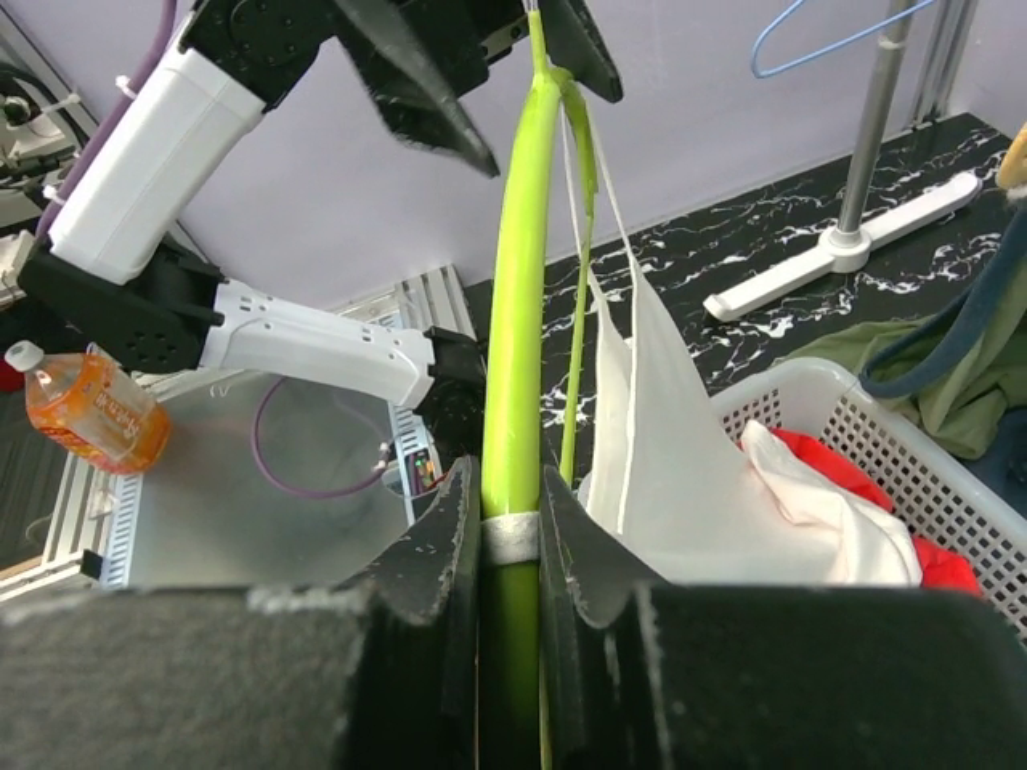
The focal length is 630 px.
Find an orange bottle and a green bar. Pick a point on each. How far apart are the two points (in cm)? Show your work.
Orange bottle: at (97, 409), depth: about 71.0 cm
Green bar: at (527, 289), depth: about 13.6 cm
Difference in the image plane: about 48.6 cm
Depth difference = 71.0 - 13.6 = 57.4 cm
Distance = sqrt(difference in the image plane^2 + depth difference^2) = sqrt(48.6^2 + 57.4^2) = 75.2 cm
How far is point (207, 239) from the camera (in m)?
0.789
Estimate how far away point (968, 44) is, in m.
0.821
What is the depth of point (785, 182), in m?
0.859
